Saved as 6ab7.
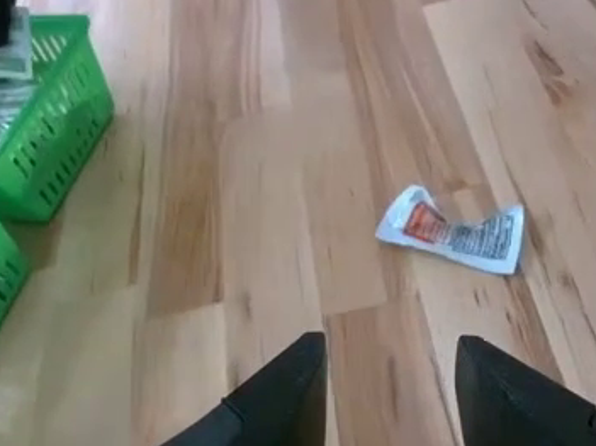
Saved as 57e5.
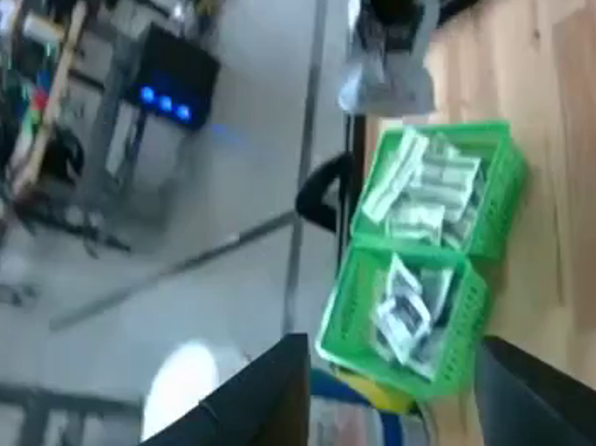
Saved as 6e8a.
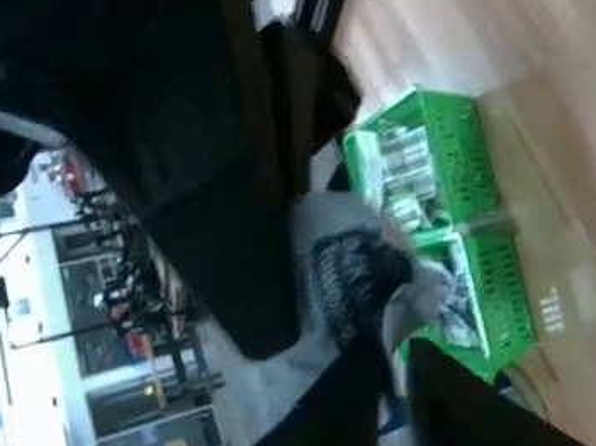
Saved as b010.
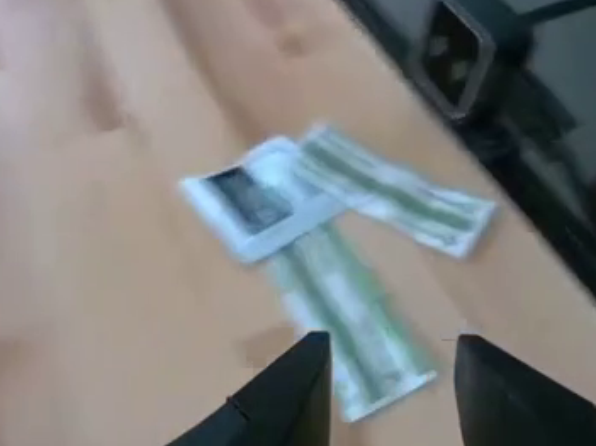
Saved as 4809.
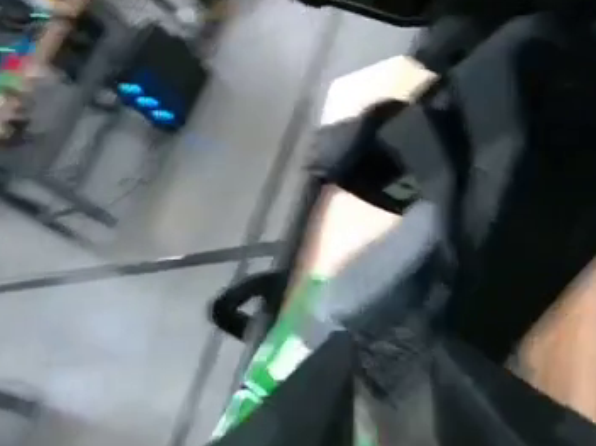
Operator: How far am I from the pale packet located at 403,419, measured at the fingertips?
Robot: 0.015 m, roughly.
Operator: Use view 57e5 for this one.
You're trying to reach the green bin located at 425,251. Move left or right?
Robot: Going by the photo, right.
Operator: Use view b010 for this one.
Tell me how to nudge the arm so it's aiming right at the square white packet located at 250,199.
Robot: 0.054 m to the left and 0.004 m up.
